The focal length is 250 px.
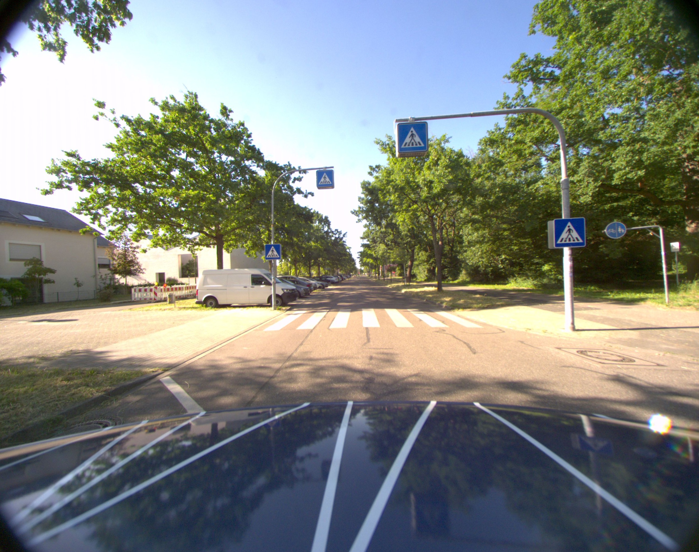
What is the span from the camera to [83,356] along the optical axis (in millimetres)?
5749

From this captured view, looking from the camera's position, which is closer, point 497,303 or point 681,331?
point 681,331

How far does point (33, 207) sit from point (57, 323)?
25.3 metres

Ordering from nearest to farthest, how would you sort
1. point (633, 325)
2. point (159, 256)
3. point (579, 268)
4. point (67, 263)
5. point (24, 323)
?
point (633, 325), point (24, 323), point (579, 268), point (67, 263), point (159, 256)

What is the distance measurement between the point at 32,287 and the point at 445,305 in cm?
3160

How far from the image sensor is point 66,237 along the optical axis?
23.6m

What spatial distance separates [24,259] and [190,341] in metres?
27.6

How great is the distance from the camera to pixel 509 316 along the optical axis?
30.0ft

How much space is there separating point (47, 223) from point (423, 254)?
43308 millimetres

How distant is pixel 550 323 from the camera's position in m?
7.81

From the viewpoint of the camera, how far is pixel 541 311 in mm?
9740

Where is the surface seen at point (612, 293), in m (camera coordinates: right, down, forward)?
(14.71, 0.81, 13.79)

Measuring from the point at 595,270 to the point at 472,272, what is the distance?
978 centimetres

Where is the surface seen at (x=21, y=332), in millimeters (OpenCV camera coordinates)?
(-11566, 1889, 8630)

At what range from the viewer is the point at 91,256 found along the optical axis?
25.4 metres

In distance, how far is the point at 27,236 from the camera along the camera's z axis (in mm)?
21137

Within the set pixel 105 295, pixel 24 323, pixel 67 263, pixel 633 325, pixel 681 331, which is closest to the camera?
pixel 681 331

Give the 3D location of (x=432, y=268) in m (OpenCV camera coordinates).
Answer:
(13.62, -1.68, 40.94)

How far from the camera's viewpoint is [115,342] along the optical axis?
274 inches

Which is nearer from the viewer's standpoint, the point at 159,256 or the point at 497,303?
the point at 497,303

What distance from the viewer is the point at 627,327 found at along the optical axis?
6904mm

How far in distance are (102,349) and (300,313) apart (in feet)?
21.4

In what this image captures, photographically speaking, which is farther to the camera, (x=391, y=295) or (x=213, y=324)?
(x=391, y=295)
